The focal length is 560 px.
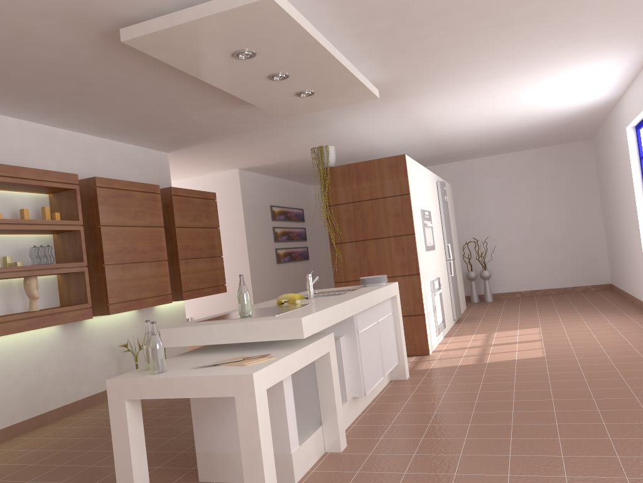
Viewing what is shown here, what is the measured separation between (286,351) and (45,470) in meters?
1.84

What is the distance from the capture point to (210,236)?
6.46m

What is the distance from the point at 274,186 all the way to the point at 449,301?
358cm

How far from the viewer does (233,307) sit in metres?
8.16

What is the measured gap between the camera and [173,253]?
5.85 meters

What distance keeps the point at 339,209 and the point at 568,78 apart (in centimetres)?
254

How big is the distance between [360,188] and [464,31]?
216 cm

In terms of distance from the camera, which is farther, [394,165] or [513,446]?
[394,165]

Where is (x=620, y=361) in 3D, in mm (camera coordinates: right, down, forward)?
(2335, 933, 4345)

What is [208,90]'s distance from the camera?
4437mm

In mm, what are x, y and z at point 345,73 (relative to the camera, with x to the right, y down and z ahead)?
(172, -1198, 3972)

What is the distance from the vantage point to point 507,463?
2644 mm

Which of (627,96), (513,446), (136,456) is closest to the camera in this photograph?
(136,456)

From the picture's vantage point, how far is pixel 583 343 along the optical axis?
203 inches

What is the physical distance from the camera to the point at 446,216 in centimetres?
748

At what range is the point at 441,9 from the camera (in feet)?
11.2

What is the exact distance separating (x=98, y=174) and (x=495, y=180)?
681 cm

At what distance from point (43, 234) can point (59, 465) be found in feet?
6.48

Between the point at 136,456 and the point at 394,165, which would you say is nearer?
the point at 136,456

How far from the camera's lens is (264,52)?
3404mm

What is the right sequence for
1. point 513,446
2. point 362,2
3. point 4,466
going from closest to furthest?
1. point 513,446
2. point 362,2
3. point 4,466

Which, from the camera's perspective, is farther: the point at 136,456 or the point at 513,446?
the point at 513,446

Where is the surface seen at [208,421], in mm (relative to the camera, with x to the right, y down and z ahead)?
(-577, 921, 2851)
